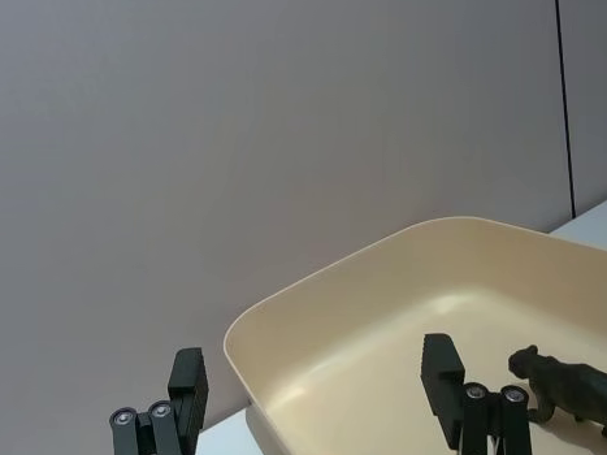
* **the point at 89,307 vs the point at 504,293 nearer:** point at 89,307
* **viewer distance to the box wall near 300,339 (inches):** 16
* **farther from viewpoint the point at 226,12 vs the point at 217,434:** point at 217,434
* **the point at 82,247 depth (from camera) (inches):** 13
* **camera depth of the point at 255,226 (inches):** 15
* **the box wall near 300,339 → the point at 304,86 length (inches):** 8
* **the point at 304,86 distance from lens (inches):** 15
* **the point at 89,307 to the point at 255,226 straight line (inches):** 5
